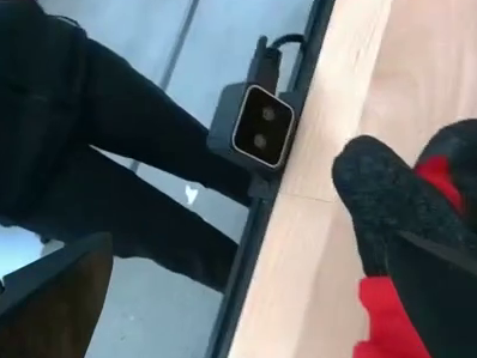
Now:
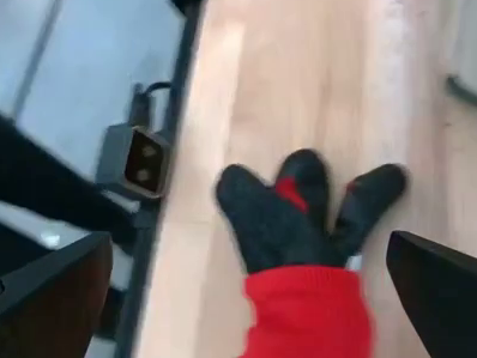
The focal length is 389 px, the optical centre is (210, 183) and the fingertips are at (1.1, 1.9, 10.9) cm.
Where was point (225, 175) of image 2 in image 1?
[348, 149]
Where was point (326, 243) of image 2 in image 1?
out of view
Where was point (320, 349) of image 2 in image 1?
out of view
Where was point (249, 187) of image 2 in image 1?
[379, 167]
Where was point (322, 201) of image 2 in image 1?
out of view
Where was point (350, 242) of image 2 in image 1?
out of view
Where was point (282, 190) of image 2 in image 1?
[426, 175]
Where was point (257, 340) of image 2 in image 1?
out of view
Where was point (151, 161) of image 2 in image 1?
[270, 125]
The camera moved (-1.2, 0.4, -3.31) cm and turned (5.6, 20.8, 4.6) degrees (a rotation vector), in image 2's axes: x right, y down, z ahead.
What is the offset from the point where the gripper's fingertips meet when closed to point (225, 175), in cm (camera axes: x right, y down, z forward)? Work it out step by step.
In image 1: (348, 149)
Lens distortion: small
Corrected for the turn = (348, 149) rotated by (-5.6, -20.8, -4.6) degrees = (200, 184)
Disparity in x = 200 - 225 = -25 px
Pixels from centre = 200 - 210 = -10 px
Depth = (focal length · move right - pixels from centre · move ahead) / disparity = (389 · (-1.2) - (-10) · (-3.31)) / (-25) = (-466.8 - 33.1) / (-25) = -499.9 / (-25) = 20.0 cm
Right of the camera = (x - centre x) · depth / focal length = (225 - 210) · 20.0 / 389 = 0.8 cm
Down from the camera = (y - centre y) · depth / focal length = (175 - 183) · 20.0 / 389 = -0.4 cm
Offset = (right, down, depth) - fingertips = (0.8, -0.4, 20.0) - (1.1, 1.9, 10.9) = (-0.3, -2.3, 9.1) cm
If I closed now, would that point be between the fingertips? no
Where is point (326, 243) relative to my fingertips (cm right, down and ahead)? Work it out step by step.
In image 1: out of view, so can't triangulate
Depth ≈ 18.3 cm
Right of the camera = (x - centre x) · depth / focal length = (326 - 210) · 18.3 / 389 = 5.5 cm
Down from the camera = (y - centre y) · depth / focal length = (243 - 183) · 18.3 / 389 = 2.8 cm
Offset = (right, down, depth) - fingertips = (5.5, 2.8, 18.3) - (1.1, 1.9, 10.9) = (4.4, 0.9, 7.4) cm
If I closed now, would that point be between the fingertips? no
